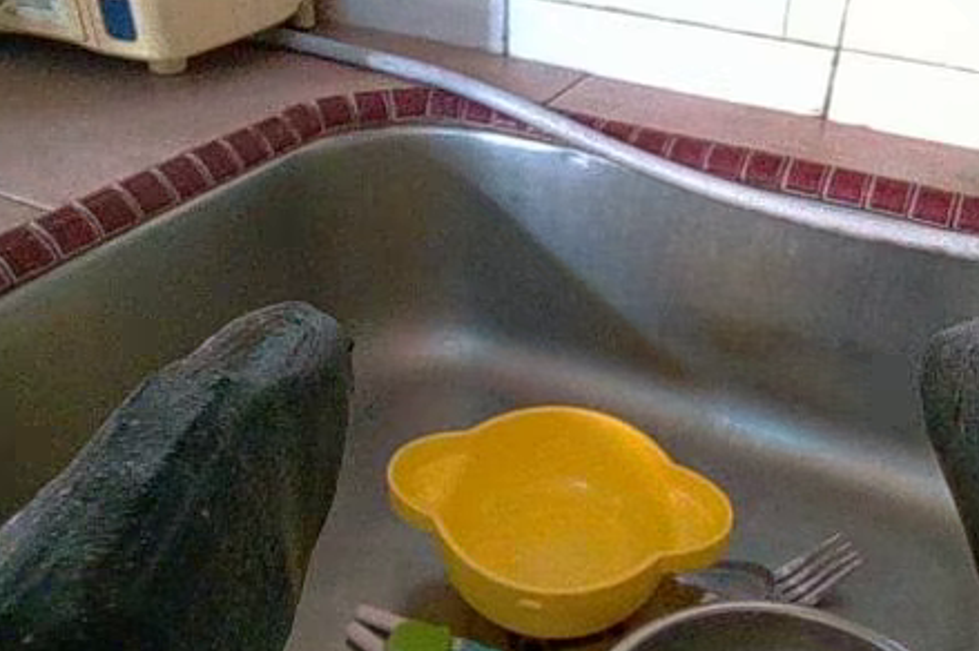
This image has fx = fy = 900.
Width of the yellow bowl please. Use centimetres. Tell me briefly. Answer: About 10.8 cm, judging by the image.
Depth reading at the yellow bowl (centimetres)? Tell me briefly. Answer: Depth: 40.1 cm.
